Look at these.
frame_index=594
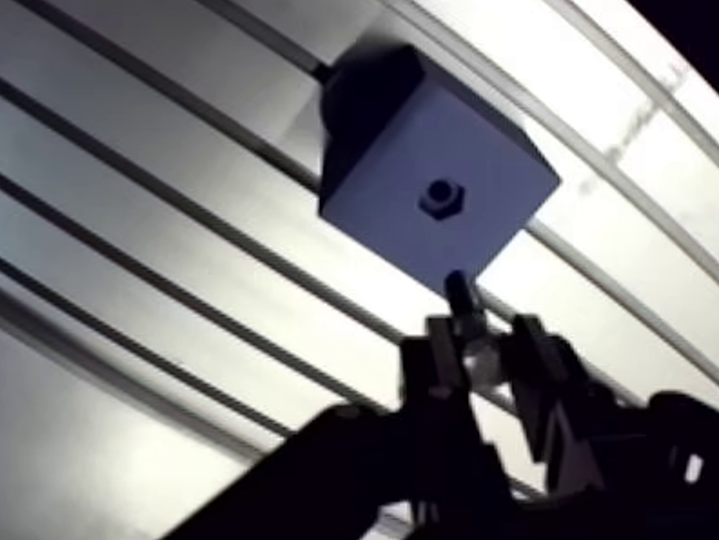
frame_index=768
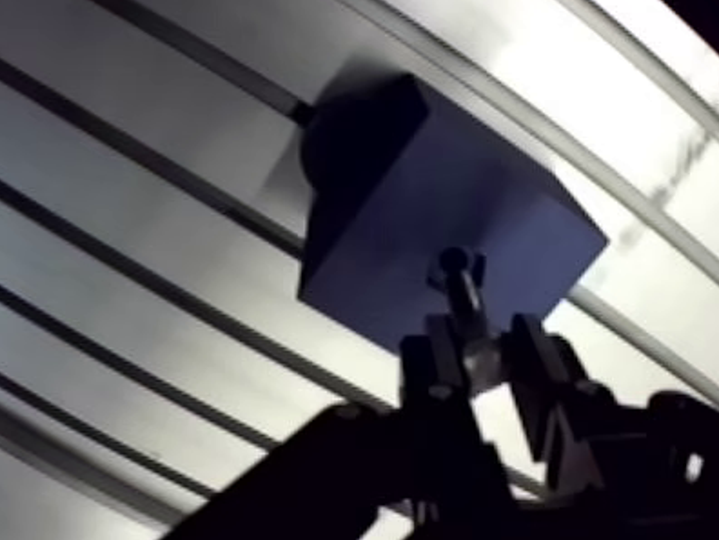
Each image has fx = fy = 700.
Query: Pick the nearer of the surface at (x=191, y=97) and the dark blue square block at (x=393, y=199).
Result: Between the surface at (x=191, y=97) and the dark blue square block at (x=393, y=199), the one closer to the camera is the dark blue square block at (x=393, y=199).
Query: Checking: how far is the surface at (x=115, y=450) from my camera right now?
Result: Looking through the camera, the surface at (x=115, y=450) is about 14 inches away.
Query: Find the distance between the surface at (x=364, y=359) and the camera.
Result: Along the camera's viewing axis, the surface at (x=364, y=359) is 13 inches out.
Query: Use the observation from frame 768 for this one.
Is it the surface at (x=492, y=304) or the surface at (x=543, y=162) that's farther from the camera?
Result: Ranking the surface at (x=492, y=304) and the surface at (x=543, y=162) by depth, the farther comes out as the surface at (x=543, y=162).
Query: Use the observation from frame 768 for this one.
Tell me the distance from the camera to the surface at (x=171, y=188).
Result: The distance from the camera to the surface at (x=171, y=188) comes out to 11 inches.
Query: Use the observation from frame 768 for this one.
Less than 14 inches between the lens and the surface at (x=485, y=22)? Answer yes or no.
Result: yes
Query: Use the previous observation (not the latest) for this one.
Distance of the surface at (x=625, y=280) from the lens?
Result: The distance between the lens and the surface at (x=625, y=280) is 15 inches.
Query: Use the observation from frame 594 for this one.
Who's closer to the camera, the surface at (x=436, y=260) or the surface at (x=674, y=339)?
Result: Of the surface at (x=436, y=260) and the surface at (x=674, y=339), nearest the camera position is the surface at (x=436, y=260).
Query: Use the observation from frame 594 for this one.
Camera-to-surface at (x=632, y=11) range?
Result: The surface at (x=632, y=11) lies at roughly 12 inches from the camera.
